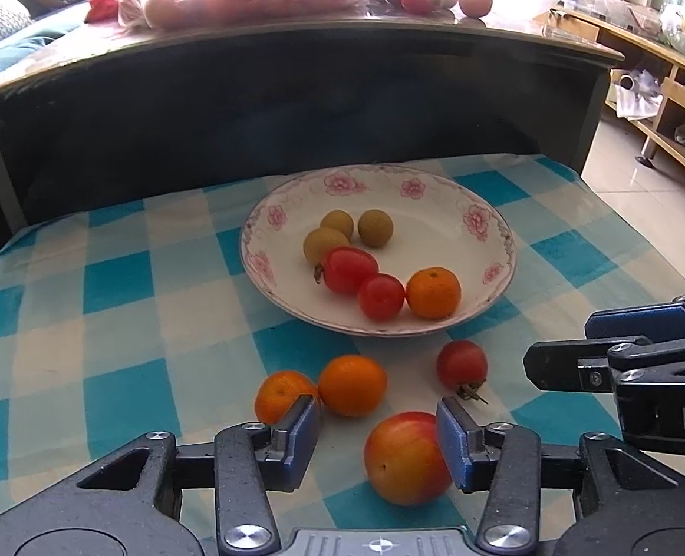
Of the two, the spot at pixel column 465, row 155 and the spot at pixel column 298, row 205, which one is farther back?

spot at pixel column 465, row 155

distance from camera to the spot at pixel column 658, row 165? [centimetres] Number only.

111.9

How far into the scene is the spot at pixel column 162, row 444, counting from the camera? [centimetres] Number only.

9.1

depth from camera for the spot at pixel column 173, row 214
[centimetres] Number only.

35.5

Report the depth value at the spot at pixel column 438, row 84. [centimetres] Number only.

37.1

